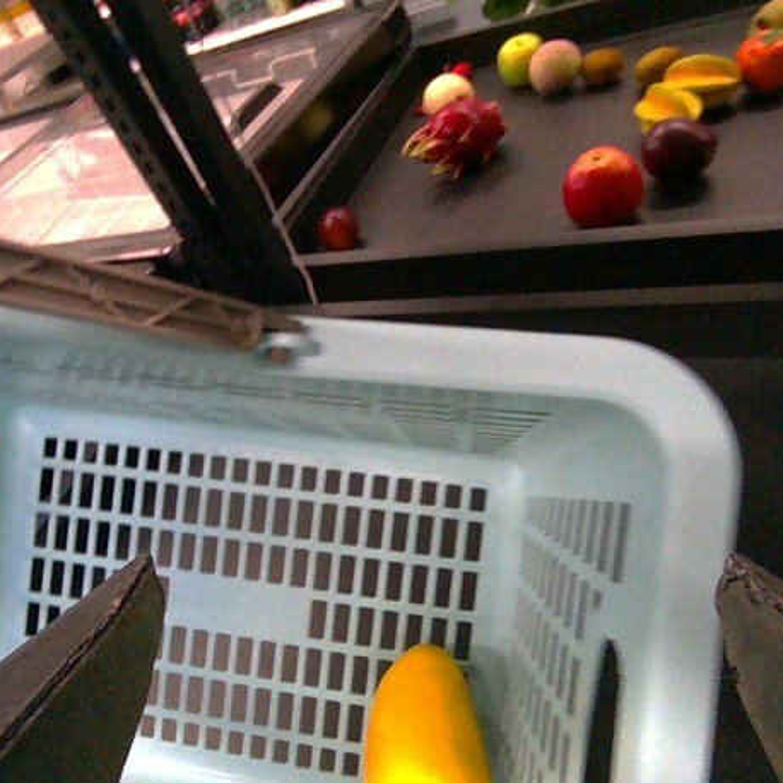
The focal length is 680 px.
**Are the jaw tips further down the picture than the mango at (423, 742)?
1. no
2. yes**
1. no

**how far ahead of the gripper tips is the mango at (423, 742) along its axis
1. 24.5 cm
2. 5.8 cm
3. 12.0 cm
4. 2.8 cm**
3. 12.0 cm

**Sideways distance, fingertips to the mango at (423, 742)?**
right 1.7 cm

